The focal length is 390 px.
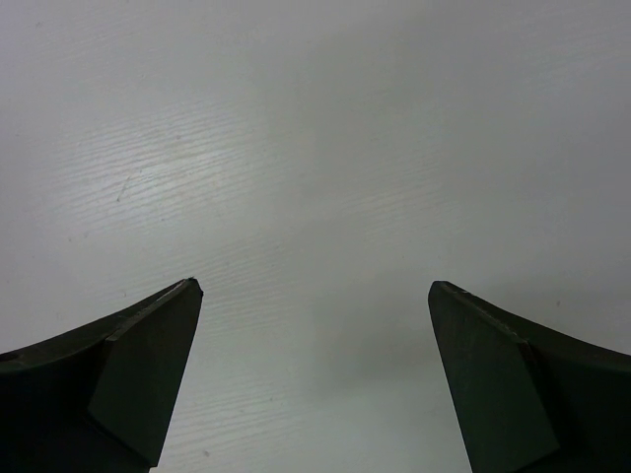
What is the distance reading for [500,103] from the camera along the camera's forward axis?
0.859 ft

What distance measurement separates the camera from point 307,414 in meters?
0.274

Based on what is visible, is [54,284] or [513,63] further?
[54,284]

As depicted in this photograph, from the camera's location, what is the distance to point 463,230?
0.870ft

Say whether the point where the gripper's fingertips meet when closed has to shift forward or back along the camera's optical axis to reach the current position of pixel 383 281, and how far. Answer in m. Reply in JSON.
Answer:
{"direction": "forward", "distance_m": 0.120}

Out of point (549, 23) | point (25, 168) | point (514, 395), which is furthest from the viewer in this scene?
point (25, 168)

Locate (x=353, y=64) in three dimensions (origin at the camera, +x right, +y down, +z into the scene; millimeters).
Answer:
(29, -118, 267)

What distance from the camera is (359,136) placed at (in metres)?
0.268

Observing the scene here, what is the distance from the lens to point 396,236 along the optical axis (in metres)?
0.268

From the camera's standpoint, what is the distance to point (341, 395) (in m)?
0.272

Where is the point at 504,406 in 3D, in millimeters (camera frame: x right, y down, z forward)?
(45, 40, 90)

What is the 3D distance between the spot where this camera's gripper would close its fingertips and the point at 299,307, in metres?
0.128

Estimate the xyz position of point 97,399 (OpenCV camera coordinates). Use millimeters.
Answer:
(-46, 35, 82)

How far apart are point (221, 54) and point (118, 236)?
14.9 centimetres

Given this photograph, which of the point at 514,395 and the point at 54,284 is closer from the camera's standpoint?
the point at 514,395

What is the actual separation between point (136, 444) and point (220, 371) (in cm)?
18.5

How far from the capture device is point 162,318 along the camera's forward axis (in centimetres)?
11.5

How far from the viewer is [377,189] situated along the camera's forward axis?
0.268 m

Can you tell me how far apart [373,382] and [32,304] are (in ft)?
0.839

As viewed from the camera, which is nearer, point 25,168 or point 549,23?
point 549,23

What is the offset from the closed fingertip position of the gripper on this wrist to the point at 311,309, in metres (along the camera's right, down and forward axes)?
(-0.001, 0.032, 0.123)

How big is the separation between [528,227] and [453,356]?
7.04 inches

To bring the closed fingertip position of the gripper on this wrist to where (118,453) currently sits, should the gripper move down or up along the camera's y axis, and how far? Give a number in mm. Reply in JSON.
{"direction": "down", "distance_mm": 31}

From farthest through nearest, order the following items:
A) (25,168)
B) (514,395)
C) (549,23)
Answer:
(25,168), (549,23), (514,395)

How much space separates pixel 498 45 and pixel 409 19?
6.3 centimetres

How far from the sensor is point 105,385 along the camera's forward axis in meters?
0.085

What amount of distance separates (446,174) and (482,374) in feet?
0.614
